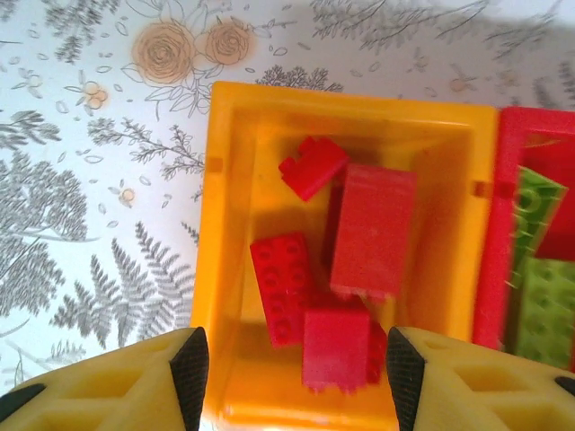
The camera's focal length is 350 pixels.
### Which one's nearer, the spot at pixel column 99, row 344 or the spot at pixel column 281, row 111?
The closer one is the spot at pixel column 281, row 111.

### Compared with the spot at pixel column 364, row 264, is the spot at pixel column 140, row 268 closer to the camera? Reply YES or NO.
NO

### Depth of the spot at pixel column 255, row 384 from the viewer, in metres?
I'd say 0.20 metres.

